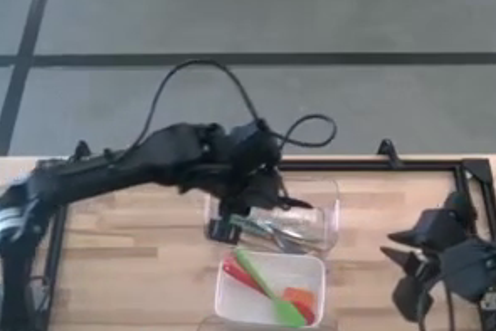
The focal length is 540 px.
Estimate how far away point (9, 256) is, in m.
0.718
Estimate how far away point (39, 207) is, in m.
0.674
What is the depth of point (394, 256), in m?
0.755
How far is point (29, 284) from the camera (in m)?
0.929
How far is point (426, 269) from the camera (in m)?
0.713
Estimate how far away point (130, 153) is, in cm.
69.7
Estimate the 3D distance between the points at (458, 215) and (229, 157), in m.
0.320
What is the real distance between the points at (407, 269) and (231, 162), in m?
0.279
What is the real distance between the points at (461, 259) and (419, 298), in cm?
10.9
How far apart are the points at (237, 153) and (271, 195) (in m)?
0.106
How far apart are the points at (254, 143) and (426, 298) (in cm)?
30.7
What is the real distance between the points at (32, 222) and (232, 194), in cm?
28.3
